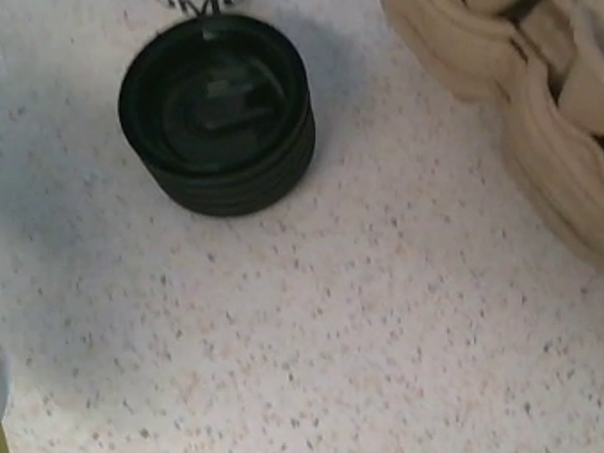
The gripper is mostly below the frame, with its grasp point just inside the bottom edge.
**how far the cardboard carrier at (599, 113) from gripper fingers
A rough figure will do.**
0.22 m

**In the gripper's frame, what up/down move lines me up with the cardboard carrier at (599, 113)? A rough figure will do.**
0.03 m down

